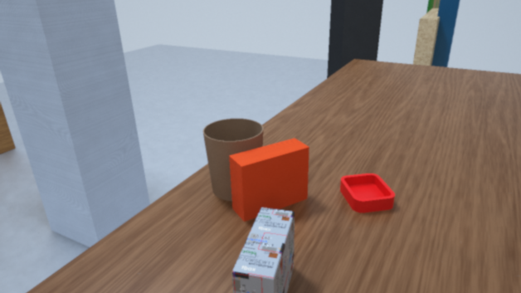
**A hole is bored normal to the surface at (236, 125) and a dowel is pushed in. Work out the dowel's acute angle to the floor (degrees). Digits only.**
3

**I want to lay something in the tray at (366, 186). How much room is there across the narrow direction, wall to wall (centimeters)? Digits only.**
5

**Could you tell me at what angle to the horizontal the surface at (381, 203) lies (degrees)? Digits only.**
89

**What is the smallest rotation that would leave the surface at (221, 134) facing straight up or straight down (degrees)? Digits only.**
87

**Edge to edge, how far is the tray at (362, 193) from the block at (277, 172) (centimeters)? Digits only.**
6

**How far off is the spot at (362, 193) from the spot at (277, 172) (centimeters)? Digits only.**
15

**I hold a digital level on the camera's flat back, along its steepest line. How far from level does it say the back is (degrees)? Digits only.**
65

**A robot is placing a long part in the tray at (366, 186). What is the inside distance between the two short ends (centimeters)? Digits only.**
6

